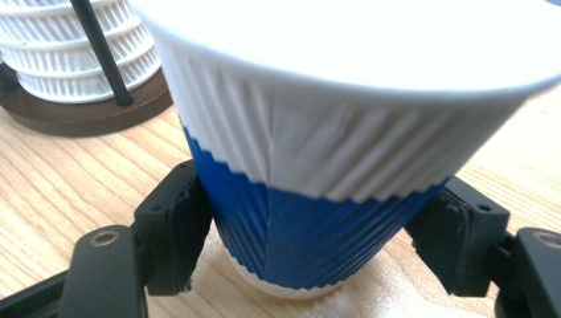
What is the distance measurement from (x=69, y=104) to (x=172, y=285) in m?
0.129

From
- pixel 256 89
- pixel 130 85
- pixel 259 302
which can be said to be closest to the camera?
pixel 256 89

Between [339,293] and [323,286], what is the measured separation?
0.112 feet

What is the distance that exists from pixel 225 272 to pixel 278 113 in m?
0.092

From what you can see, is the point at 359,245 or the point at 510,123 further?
the point at 510,123

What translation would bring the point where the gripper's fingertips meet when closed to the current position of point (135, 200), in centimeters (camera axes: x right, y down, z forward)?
(-7.4, 1.3, 1.7)

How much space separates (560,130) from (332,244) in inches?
7.86

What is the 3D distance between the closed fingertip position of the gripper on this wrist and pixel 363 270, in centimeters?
4.6

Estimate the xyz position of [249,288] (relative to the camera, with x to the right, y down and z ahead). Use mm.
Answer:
(-12, 49, 109)

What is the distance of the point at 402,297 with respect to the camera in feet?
0.360

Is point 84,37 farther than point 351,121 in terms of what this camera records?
Yes

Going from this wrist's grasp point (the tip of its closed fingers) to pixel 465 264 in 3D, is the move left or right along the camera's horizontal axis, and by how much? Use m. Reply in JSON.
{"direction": "right", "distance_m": 0.035}

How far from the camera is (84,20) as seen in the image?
11.5 centimetres

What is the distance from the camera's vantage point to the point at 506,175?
151 mm

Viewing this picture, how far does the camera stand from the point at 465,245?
2.61 inches

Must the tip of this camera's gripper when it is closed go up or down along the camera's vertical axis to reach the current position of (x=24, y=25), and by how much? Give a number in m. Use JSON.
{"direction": "up", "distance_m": 0.060}

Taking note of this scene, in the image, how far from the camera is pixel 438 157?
0.043 m

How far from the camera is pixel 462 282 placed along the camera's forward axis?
69 millimetres

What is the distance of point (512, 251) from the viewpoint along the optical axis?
6.1 cm

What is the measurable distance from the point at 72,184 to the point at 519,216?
21.1 cm

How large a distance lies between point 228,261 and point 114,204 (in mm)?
58

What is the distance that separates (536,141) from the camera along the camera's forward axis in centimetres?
16.8

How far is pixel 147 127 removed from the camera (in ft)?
0.516

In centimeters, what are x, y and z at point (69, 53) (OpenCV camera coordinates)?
(-9.4, -4.7, 12.8)

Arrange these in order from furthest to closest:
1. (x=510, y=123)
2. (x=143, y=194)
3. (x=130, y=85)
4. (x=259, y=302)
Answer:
(x=510, y=123) > (x=130, y=85) > (x=143, y=194) > (x=259, y=302)

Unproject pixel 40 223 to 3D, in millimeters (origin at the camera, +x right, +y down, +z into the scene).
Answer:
(-101, 27, 120)

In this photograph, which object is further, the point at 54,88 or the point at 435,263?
the point at 54,88
